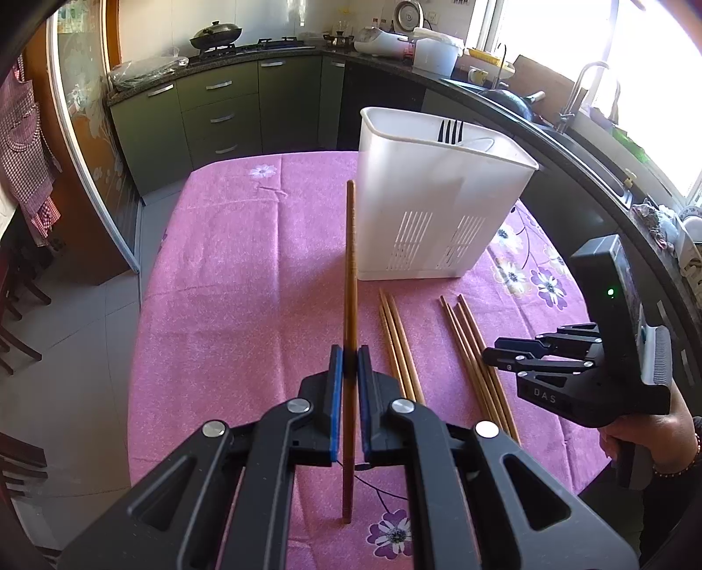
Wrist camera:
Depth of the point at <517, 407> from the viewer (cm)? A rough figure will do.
about 21 cm
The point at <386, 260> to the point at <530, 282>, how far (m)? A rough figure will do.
about 0.22 m
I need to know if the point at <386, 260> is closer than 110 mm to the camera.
no
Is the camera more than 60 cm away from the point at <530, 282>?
no
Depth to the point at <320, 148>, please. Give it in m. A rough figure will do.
about 1.75 m
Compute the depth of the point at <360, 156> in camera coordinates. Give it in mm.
about 196 mm
